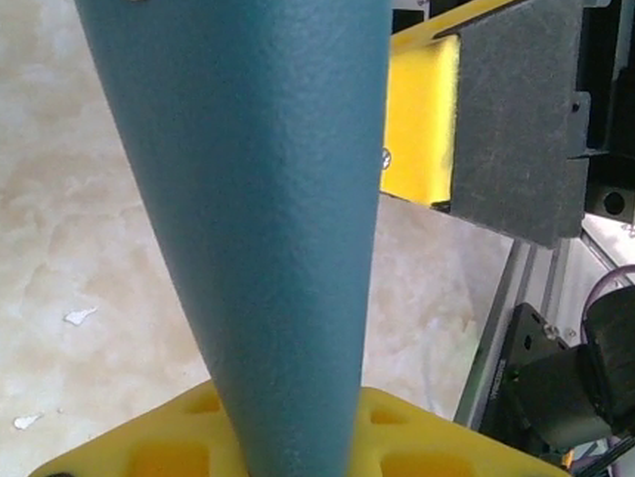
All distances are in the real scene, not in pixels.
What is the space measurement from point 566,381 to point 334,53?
404 mm

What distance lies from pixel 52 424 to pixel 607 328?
321mm

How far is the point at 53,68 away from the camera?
0.334 metres

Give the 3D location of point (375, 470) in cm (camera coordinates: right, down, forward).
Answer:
(0.7, 2.7, 6.9)

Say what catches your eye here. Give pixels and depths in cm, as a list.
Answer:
- wallet (260,142): 4.6 cm

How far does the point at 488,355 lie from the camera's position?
45.9cm

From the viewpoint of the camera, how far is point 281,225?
4.9 cm

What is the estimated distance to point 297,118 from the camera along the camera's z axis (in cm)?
4.6

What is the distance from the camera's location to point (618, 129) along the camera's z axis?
141 millimetres

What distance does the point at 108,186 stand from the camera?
1.048 ft

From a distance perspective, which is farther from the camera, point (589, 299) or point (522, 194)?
point (589, 299)

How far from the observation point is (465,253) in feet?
1.678

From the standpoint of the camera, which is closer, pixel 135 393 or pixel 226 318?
pixel 226 318

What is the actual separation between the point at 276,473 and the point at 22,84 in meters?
0.319

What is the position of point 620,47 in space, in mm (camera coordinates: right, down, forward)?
(71, -45, 136)

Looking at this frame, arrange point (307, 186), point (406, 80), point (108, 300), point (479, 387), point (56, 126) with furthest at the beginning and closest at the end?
point (479, 387)
point (56, 126)
point (108, 300)
point (406, 80)
point (307, 186)

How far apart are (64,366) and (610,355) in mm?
312

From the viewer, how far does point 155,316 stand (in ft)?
0.987
